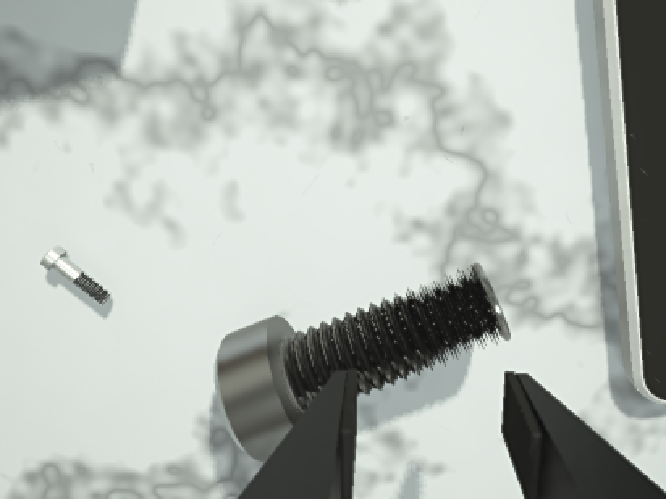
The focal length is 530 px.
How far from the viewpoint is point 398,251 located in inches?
5.37

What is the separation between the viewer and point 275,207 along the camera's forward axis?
0.134 metres

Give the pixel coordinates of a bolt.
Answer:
(369,343)

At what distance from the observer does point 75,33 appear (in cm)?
12.3

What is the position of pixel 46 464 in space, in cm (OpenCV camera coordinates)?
(-8.1, 6.0, 16.2)

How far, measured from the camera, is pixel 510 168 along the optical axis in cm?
12.8

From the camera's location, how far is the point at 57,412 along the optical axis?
0.513 ft

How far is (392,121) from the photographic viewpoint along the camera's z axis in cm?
12.6

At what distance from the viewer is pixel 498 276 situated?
13.7 centimetres

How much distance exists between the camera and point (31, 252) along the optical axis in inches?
5.58
